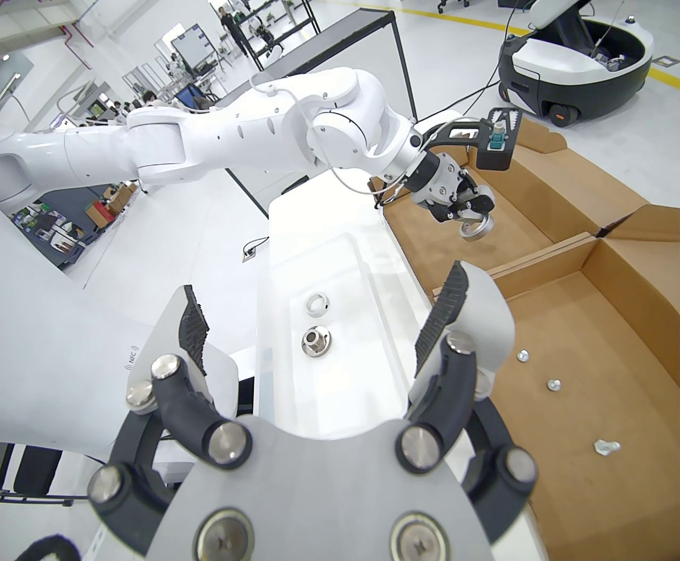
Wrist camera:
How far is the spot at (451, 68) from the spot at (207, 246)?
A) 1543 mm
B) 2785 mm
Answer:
B
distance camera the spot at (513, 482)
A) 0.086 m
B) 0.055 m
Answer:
B
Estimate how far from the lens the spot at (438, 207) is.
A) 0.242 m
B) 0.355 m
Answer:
B
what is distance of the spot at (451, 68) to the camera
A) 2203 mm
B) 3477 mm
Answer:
A
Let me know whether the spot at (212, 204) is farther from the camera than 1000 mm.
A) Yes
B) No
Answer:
A
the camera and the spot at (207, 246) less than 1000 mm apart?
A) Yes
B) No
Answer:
B
